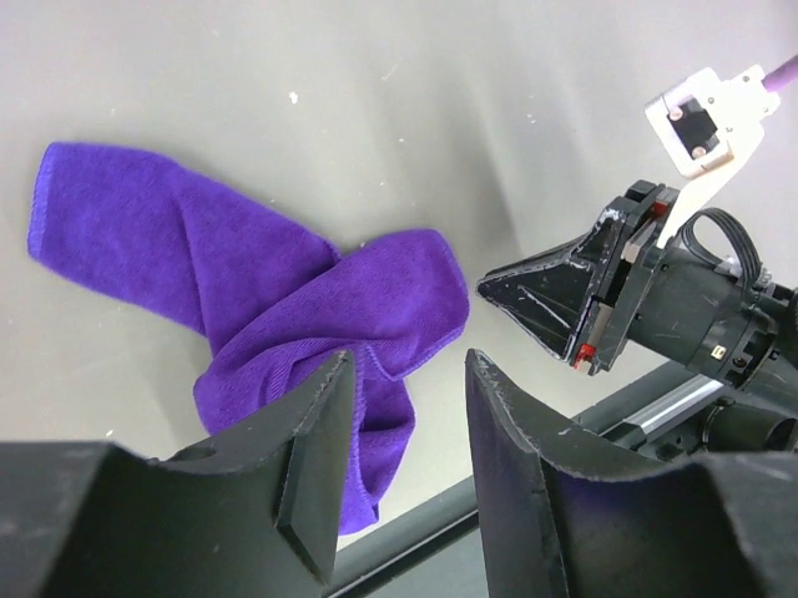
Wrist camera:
[request] how far from the purple towel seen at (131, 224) are the gripper tips right now
Answer in mm.
[reply] 204
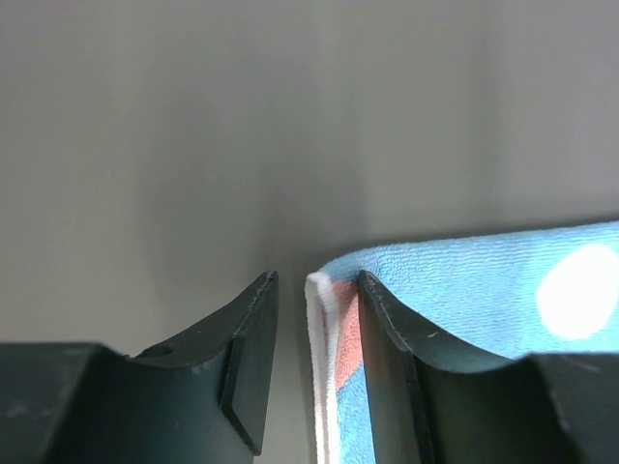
[request] how far from the towel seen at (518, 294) are the gripper tips right now
Answer in mm.
[reply] 96
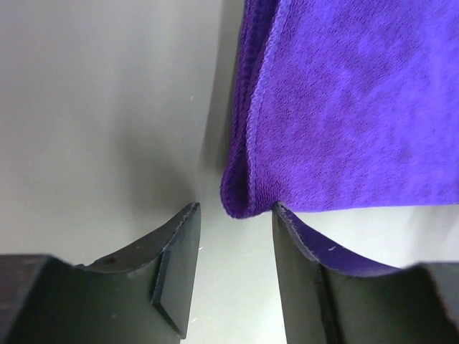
[request] how far from the purple towel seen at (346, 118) are the gripper tips right now
Answer in mm.
[reply] 85
